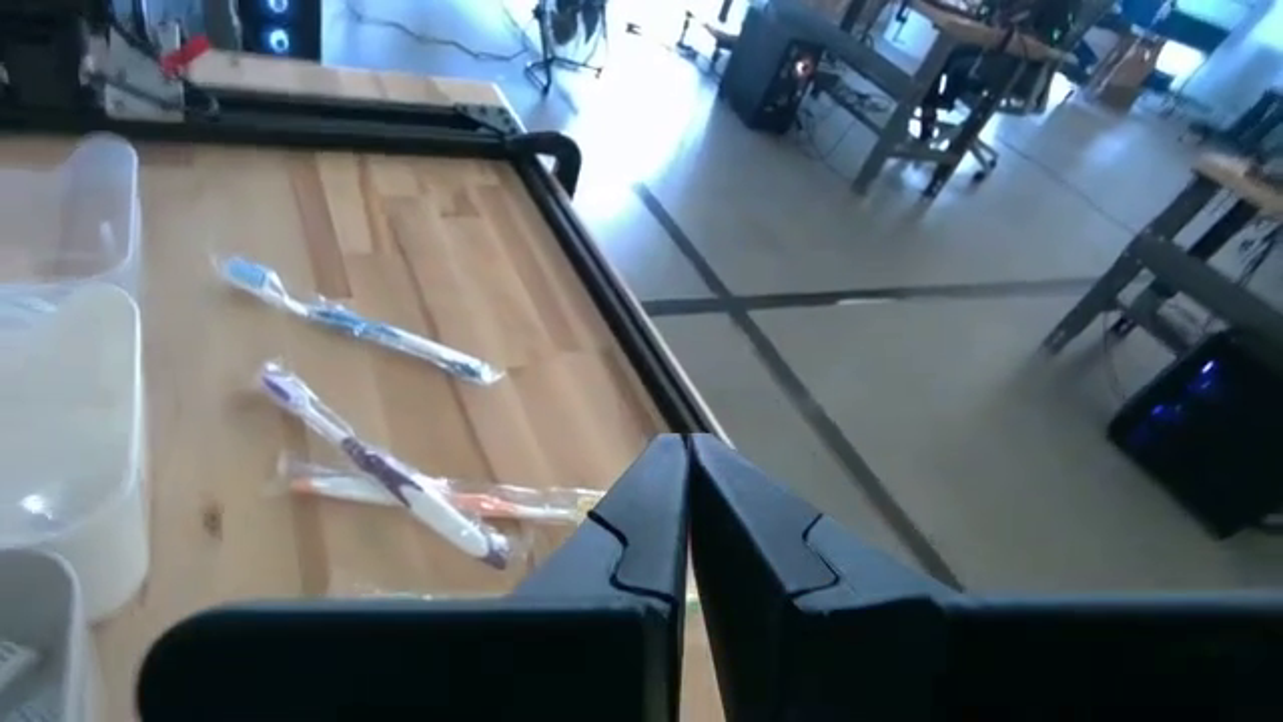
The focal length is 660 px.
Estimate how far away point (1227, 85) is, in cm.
415.4
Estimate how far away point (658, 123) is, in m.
3.167
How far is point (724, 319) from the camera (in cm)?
209.6
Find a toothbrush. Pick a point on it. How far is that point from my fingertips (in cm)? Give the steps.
Where the fingertips would meet: at (702, 465), depth ≈ 10.9 cm
Toothbrush: at (247, 273), depth ≈ 43.3 cm
Ahead = object depth − fingertip depth = 43.3 − 10.9 = 32.4 cm
Right of the fingertips ≈ -27.2 cm
Down from the fingertips ≈ -7.2 cm
Total distance = √(ahead² + right² + down²) = √(32.4² + (-27.2)² + (-7.2)²) = 42.9 cm
